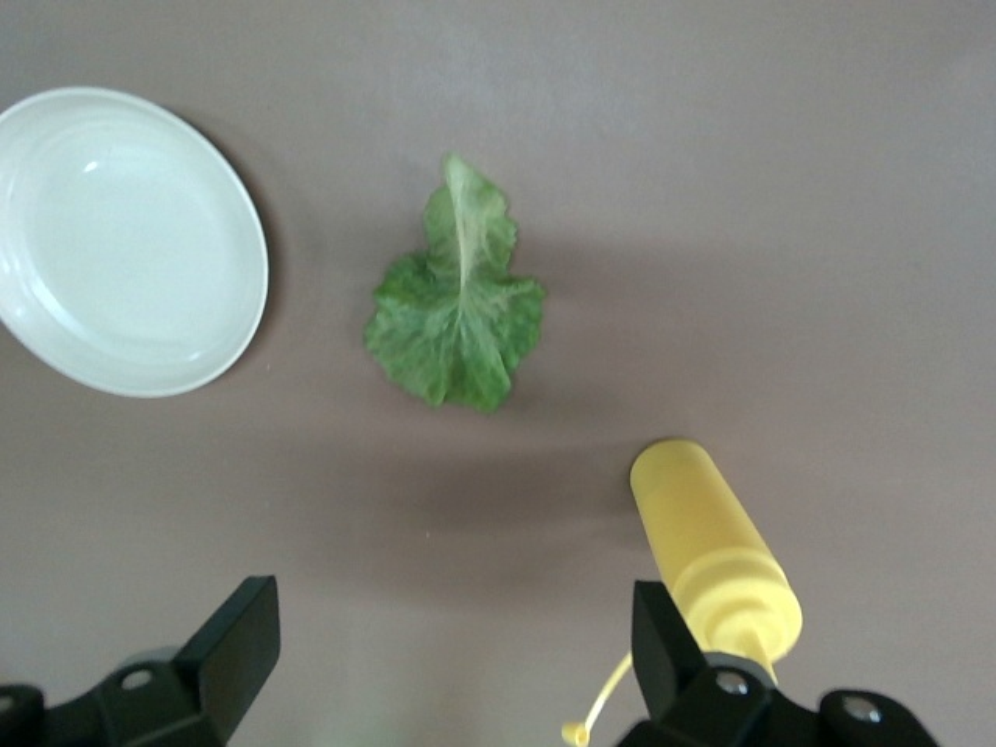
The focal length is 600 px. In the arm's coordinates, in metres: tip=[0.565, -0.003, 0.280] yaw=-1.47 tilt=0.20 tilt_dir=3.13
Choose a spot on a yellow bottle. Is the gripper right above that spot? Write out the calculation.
Yellow bottle: pixel (724, 579)
Where the gripper would land: (490, 343)
Error right in the image ≈ 0.121 m
Error up in the image ≈ -0.085 m
Image right, in the arm's axes = (cos(yaw), sin(yaw)) = (cos(-1.47), sin(-1.47)) = (0.101, -0.995)
Image up, in the arm's axes = (-sin(yaw), cos(yaw)) = (0.995, 0.101)
Move = error right × image right + error up × image up = 0.121 × (0.101, -0.995) + (-0.085) × (0.995, 0.101) = (-0.072, -0.129) m
Target = tip + move = (0.565, -0.003) + (-0.072, -0.129) = (0.493, -0.132) m
Length of the move = √((-0.072)² + (-0.129)²) = 0.148 m
Lined up (within 0.02 m)? 0.148 ≥ 0.02, so no
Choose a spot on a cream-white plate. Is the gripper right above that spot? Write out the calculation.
Cream-white plate: pixel (133, 245)
Where the gripper would land: (490, 343)
Error right in the image ≈ -0.244 m
Error up in the image ≈ 0.068 m
Image right, in the arm's axes = (cos(yaw), sin(yaw)) = (cos(-1.47), sin(-1.47)) = (0.101, -0.995)
Image up, in the arm's axes = (-sin(yaw), cos(yaw)) = (0.995, 0.101)
Move = error right × image right + error up × image up = -0.244 × (0.101, -0.995) + 0.068 × (0.995, 0.101) = (0.043, 0.250) m
Target = tip + move = (0.565, -0.003) + (0.043, 0.250) = (0.608, 0.247) m
Length of the move = √(0.043² + 0.250²) = 0.254 m
Lined up (within 0.02 m)? 0.254 ≥ 0.02, so no
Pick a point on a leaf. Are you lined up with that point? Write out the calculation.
Leaf: pixel (455, 326)
Where the gripper would land: (490, 343)
Error right in the image ≈ -0.024 m
Error up in the image ≈ 0.012 m
Image right, in the arm's axes = (cos(yaw), sin(yaw)) = (cos(-1.47), sin(-1.47)) = (0.101, -0.995)
Image up, in the arm's axes = (-sin(yaw), cos(yaw)) = (0.995, 0.101)
Move = error right × image right + error up × image up = -0.024 × (0.101, -0.995) + 0.012 × (0.995, 0.101) = (0.010, 0.025) m
Target = tip + move = (0.565, -0.003) + (0.010, 0.025) = (0.575, 0.022) m
Length of the move = √(0.010² + 0.025²) = 0.027 m
Lined up (within 0.02 m)? 0.027 ≥ 0.02, so no
